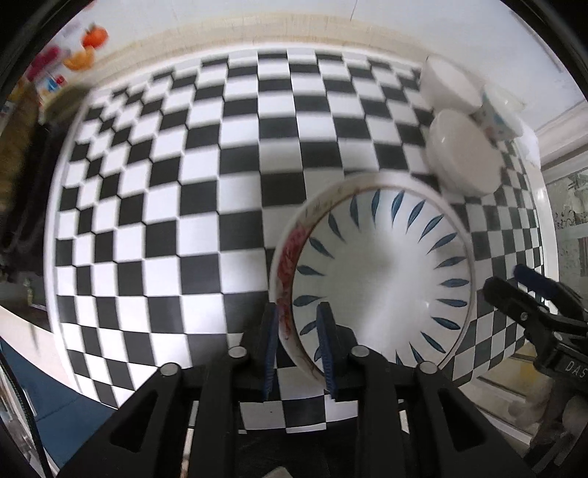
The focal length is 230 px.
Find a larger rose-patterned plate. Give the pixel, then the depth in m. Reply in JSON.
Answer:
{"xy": [290, 257], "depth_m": 0.165}

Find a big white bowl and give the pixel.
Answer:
(463,154)

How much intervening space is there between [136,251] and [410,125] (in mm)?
372

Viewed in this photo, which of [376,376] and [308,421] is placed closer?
[376,376]

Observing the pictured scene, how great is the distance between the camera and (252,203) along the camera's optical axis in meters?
0.211

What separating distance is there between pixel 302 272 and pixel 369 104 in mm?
242

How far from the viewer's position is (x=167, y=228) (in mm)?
201

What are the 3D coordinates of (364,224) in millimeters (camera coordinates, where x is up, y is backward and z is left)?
(24, -188, -60)

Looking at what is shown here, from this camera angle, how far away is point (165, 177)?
0.208m

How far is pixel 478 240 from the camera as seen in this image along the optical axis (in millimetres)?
229

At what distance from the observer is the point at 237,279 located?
7.89 inches

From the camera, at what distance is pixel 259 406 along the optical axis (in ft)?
0.600

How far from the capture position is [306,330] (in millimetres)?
166

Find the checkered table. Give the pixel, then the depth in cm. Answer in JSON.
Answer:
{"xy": [184, 221], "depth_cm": 20.3}

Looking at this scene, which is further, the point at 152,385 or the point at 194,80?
the point at 194,80

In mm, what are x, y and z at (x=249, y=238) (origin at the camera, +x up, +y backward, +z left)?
(13, -206, 43)

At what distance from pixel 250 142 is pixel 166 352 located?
236 millimetres

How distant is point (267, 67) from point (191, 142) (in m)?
0.160

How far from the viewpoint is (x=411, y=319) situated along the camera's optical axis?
19.1cm
